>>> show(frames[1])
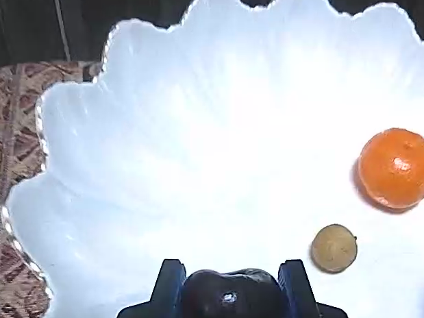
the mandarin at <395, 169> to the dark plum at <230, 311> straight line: 0.144 m
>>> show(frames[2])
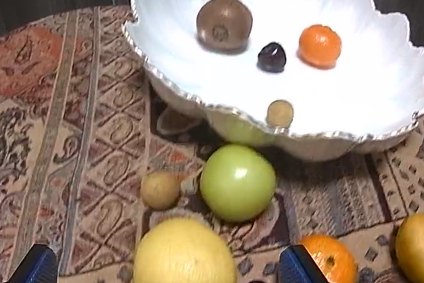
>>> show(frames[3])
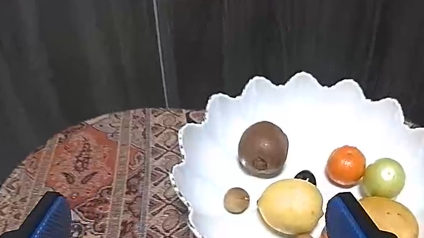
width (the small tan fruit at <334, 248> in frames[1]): 0.024 m
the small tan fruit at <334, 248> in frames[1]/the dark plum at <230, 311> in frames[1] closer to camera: the dark plum
